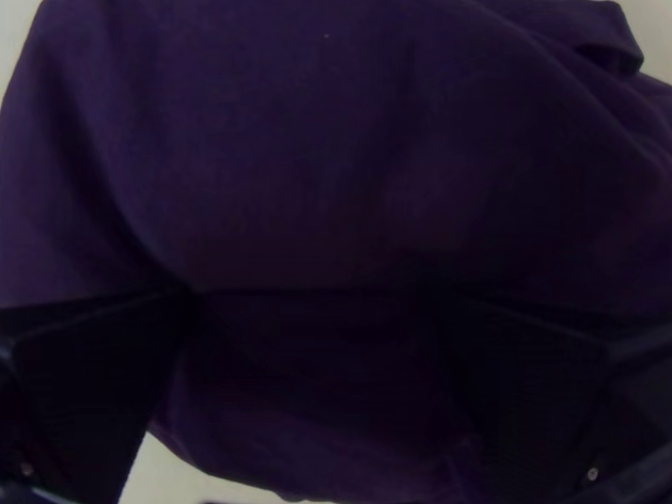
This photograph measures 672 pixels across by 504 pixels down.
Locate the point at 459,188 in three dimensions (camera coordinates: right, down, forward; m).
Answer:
(0.027, -0.013, 0.076)

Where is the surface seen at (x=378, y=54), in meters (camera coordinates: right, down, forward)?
(0.010, -0.044, 0.075)

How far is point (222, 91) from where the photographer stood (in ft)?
0.248

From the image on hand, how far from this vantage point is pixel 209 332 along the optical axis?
0.091 m

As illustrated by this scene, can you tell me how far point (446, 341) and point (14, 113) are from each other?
13.9cm

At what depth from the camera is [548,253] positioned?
0.080 meters

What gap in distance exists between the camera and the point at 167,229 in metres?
0.079

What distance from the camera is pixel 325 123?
0.077m

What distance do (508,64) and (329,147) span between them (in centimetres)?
4.7

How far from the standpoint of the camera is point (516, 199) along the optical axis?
3.03 inches

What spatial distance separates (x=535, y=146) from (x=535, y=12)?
4.9 cm

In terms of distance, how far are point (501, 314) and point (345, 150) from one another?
48 millimetres

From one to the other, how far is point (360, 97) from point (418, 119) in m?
0.014

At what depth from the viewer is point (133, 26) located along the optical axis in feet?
0.238

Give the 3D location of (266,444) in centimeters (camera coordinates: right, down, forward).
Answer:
(-1.8, 5.4, 9.1)

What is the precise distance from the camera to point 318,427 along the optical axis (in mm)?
92

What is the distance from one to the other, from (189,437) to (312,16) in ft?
0.379

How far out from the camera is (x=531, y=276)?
82 mm
